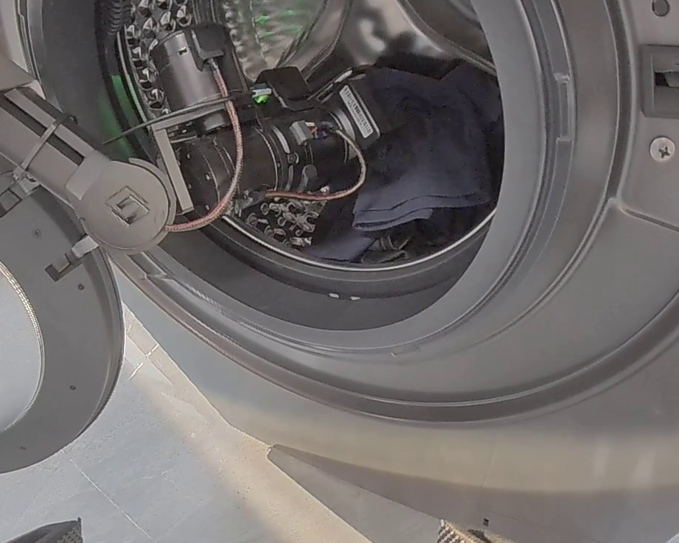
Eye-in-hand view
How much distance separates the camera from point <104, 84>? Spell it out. ten inches
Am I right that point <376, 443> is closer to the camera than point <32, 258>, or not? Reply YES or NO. NO
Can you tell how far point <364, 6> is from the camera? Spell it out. fourteen inches
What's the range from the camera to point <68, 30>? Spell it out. seven inches
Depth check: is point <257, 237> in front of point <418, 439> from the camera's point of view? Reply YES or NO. NO
